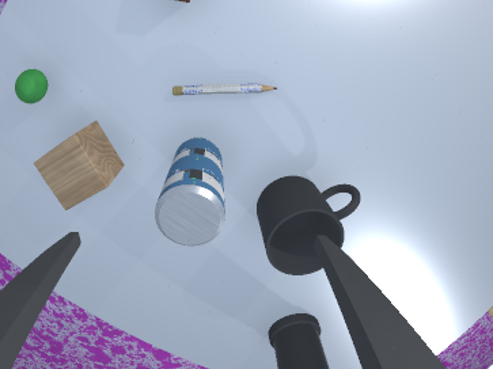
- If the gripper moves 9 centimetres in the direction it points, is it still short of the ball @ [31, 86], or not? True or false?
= true
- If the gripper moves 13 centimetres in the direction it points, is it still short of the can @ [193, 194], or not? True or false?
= false
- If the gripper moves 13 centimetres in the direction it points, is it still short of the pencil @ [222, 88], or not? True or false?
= true
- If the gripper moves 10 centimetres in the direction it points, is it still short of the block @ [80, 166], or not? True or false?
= true
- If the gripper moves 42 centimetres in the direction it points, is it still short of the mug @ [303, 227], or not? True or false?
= false
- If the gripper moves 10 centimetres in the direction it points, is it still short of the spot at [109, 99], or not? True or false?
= true
